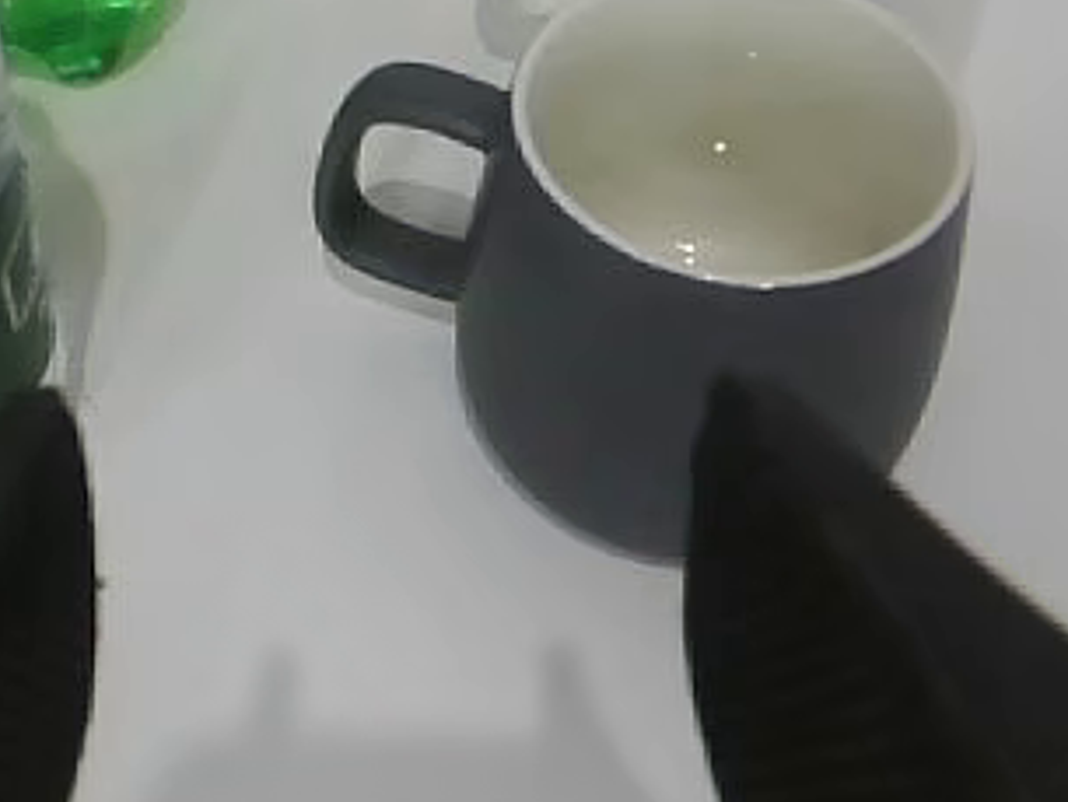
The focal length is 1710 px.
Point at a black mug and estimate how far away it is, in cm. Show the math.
Location: (726, 187)
Edge pixels: (457, 342), (967, 129)
Apparent size = sqrt((967 - 457)^2 + (342 - 129)^2) = 553 px
Actual size: about 9.9 cm
Depth = focal length * actual size / apparent size = 1710 * 9.9 / 553 = 30.6 cm
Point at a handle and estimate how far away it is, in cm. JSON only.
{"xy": [404, 96], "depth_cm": 31.1}
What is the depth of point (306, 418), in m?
0.337
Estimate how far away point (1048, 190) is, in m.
0.380
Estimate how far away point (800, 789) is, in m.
0.096
